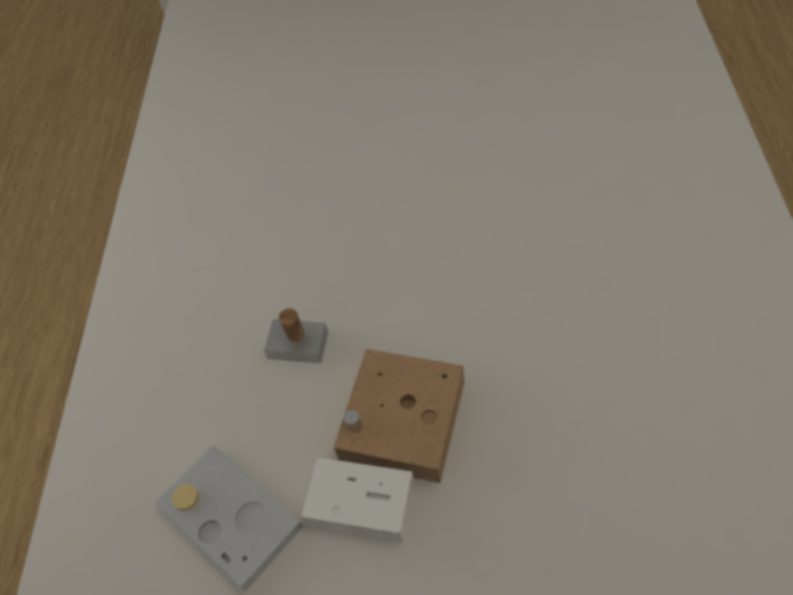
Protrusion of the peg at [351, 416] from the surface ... 26 millimetres
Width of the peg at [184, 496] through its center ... 32 millimetres
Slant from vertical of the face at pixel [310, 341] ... 89°
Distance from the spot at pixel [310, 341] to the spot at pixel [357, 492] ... 242 millimetres
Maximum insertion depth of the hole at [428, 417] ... 7 millimetres
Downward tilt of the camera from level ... 54°
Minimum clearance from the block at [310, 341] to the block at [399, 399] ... 71 millimetres
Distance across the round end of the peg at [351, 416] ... 19 millimetres
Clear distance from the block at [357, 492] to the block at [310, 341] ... 160 millimetres
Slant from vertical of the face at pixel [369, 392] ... 90°
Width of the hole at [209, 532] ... 30 millimetres
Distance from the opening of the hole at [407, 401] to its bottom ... 18 millimetres
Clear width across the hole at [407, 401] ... 21 millimetres
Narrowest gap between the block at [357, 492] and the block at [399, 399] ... 7 millimetres
